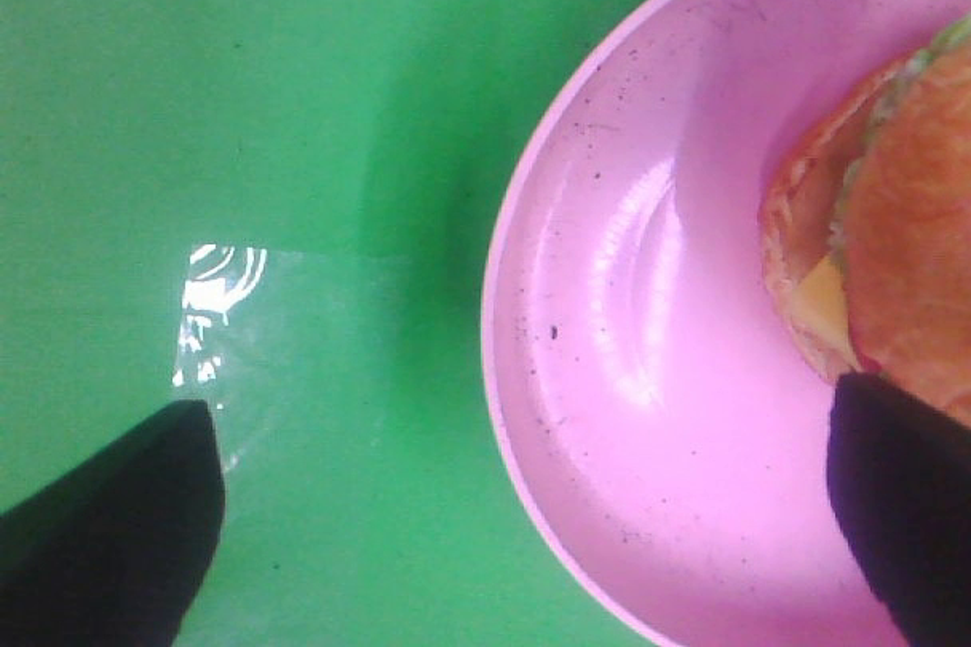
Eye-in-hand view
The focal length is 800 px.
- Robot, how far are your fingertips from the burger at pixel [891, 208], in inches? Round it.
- 4 inches
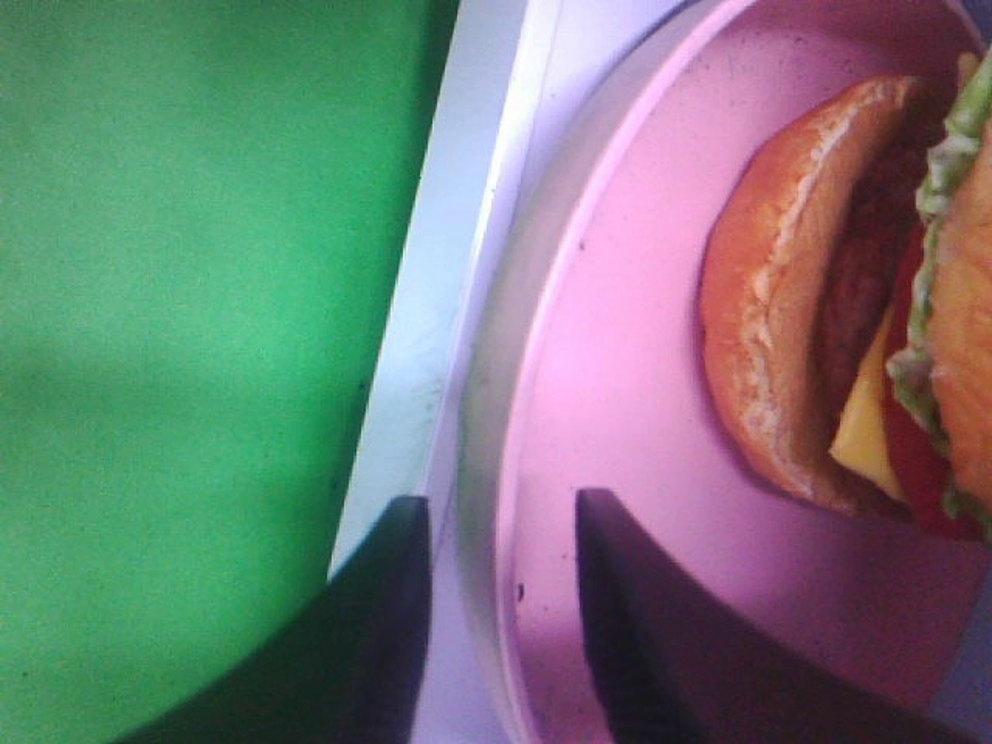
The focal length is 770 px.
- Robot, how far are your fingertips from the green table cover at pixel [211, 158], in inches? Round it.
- 4 inches
